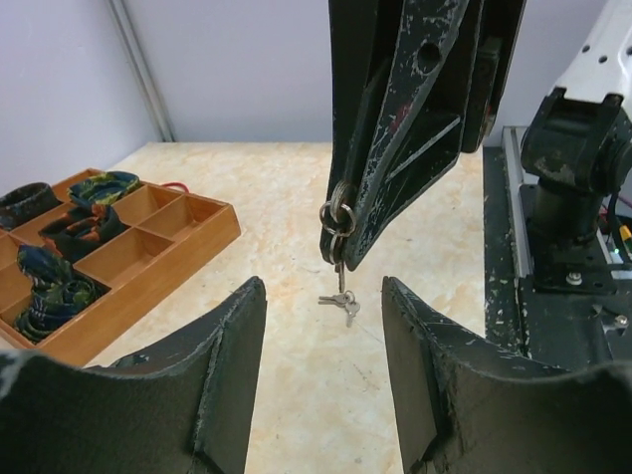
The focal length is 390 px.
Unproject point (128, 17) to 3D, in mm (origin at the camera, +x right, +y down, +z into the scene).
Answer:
(-372, -436, 770)

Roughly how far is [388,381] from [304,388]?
2.81 inches

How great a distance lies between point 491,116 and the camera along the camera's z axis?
0.171 meters

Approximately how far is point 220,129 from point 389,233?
0.535 metres

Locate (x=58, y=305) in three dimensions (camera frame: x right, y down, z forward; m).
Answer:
(-0.244, 0.065, 0.368)

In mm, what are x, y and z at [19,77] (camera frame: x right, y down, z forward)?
(-471, -254, 619)

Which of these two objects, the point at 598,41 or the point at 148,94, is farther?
the point at 148,94

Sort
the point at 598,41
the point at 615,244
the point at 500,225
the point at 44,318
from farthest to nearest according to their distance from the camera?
the point at 500,225
the point at 615,244
the point at 44,318
the point at 598,41

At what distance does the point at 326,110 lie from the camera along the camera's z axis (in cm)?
74.8

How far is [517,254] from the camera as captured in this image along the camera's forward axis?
417 millimetres

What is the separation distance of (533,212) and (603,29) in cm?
18.1

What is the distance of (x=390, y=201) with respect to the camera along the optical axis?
0.546 feet

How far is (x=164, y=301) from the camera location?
0.442 metres

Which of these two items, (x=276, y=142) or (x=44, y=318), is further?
(x=276, y=142)

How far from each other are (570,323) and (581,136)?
0.538 feet

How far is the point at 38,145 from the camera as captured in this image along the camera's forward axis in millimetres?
656

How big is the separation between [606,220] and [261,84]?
0.617m

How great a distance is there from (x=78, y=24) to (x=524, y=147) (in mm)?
772

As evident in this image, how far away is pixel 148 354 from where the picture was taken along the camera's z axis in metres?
0.079

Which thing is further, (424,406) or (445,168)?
(445,168)

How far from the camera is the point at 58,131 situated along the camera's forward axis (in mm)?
685

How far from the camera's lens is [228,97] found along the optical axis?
80.6cm

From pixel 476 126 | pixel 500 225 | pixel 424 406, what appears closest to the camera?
pixel 424 406
